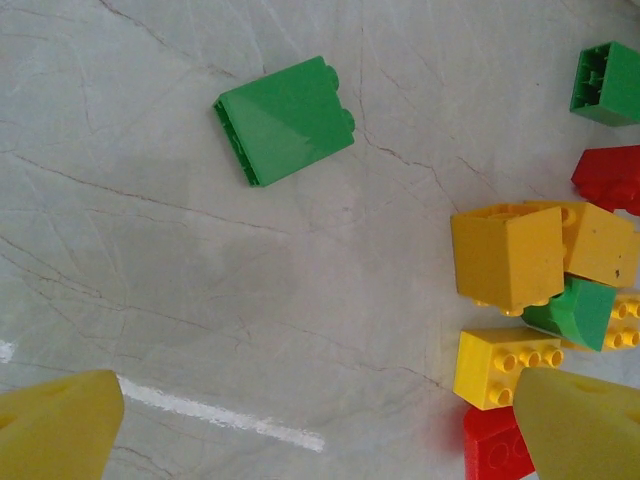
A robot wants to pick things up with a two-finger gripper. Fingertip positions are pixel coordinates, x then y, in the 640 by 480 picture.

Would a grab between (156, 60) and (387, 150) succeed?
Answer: Yes

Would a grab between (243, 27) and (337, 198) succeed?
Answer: Yes

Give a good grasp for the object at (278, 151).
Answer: [[253, 46], [315, 192]]

